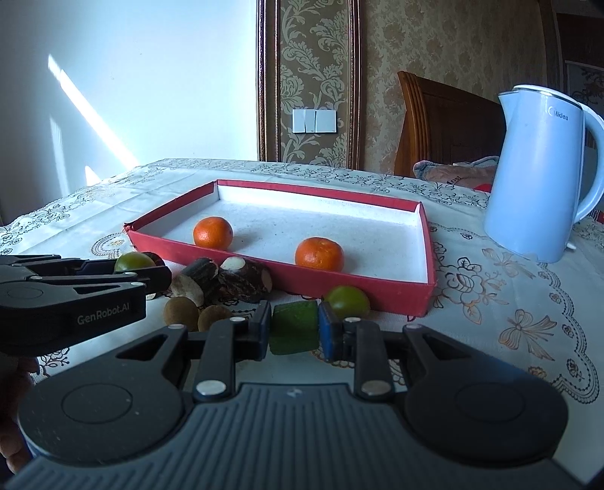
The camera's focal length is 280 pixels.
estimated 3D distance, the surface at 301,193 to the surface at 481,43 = 69.4 in
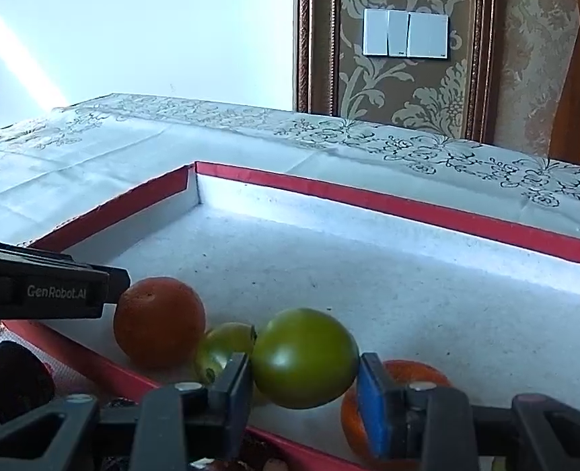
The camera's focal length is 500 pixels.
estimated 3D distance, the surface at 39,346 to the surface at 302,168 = 11.6 in
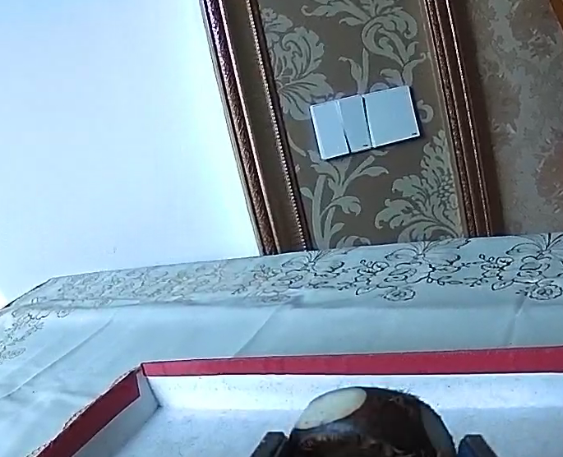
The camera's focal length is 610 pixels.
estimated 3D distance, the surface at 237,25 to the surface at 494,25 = 19.6 in
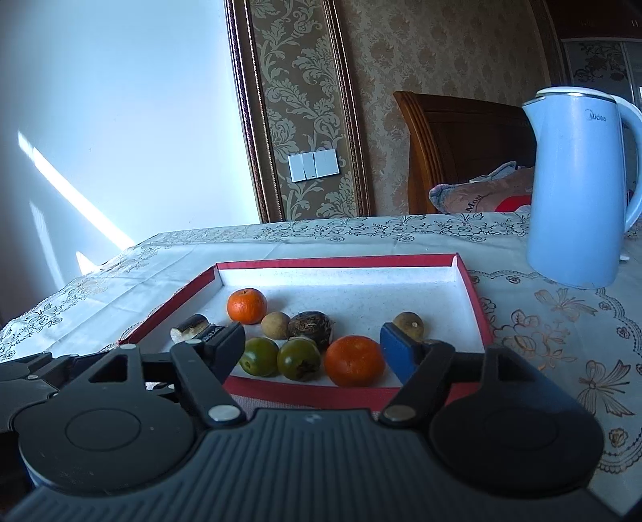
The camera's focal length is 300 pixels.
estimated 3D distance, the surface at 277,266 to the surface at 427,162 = 37.0 in
